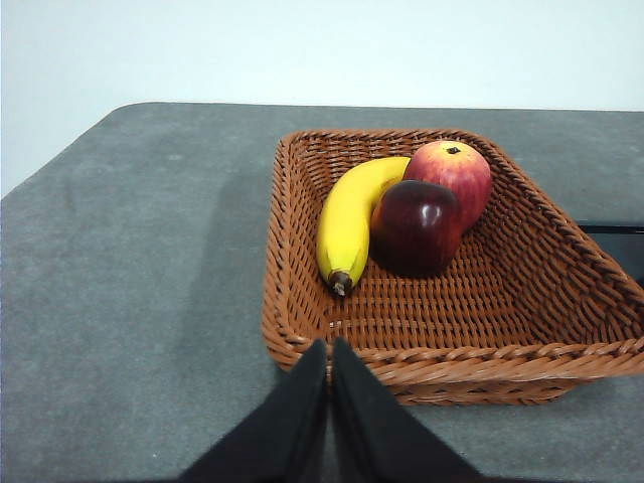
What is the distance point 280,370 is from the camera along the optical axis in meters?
0.265

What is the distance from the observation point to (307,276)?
0.901 feet

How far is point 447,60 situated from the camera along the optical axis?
0.694m

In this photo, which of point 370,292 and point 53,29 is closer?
point 370,292

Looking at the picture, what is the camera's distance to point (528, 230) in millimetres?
319

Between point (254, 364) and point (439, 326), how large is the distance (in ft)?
0.382

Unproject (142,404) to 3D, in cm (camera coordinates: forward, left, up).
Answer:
(24.4, 10.0, -8.6)

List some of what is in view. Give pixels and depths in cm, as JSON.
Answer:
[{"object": "wicker basket", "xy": [302, 302], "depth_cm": 25.1}]

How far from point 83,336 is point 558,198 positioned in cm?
44.1

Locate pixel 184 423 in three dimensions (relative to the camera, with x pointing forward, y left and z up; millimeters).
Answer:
(235, 74, -93)

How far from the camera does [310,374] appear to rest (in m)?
0.100

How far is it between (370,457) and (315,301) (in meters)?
0.208

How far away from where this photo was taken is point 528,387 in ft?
0.768

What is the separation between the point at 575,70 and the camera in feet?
2.317

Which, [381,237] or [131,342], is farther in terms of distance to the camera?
[381,237]

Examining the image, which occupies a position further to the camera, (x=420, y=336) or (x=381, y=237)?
(x=381, y=237)

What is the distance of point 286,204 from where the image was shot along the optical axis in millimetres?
303

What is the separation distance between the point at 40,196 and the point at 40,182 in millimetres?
35
